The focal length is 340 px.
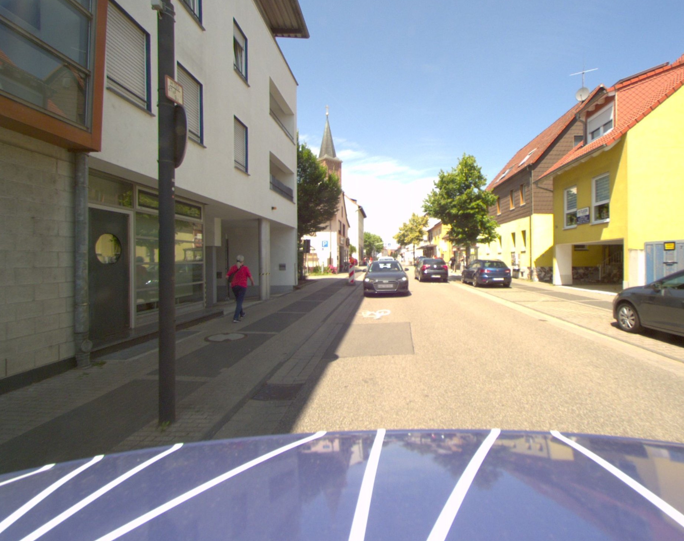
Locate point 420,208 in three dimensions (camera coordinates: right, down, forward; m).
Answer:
(5.21, -4.03, 21.25)

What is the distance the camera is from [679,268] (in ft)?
30.8

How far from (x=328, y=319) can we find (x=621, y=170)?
12.0 m

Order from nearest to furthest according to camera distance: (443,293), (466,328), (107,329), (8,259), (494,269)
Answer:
(8,259), (107,329), (466,328), (443,293), (494,269)

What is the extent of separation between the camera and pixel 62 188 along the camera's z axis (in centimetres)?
496

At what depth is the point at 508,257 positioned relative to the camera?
2305 centimetres

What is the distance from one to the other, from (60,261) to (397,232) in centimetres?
6115

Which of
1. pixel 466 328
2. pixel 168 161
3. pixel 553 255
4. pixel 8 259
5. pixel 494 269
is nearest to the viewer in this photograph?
pixel 168 161

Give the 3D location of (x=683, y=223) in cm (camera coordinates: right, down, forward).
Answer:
(1223, -166, 1059)

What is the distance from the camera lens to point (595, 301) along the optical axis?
10.9m

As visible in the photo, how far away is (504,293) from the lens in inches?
551

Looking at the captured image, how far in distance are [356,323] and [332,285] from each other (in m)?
11.3

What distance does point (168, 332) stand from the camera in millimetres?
7519

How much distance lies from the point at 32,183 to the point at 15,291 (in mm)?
1297

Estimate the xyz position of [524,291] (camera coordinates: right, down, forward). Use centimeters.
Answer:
(855, 96, 1477)

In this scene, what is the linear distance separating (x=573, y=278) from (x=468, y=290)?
7.90m

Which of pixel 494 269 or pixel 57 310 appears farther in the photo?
pixel 494 269

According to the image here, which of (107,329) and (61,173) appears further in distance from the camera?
(107,329)

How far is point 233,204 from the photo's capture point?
983 cm

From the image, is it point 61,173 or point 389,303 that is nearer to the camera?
point 61,173

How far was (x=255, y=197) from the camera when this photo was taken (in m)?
11.5

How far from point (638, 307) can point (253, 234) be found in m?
14.7

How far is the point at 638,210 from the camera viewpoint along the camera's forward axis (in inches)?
426
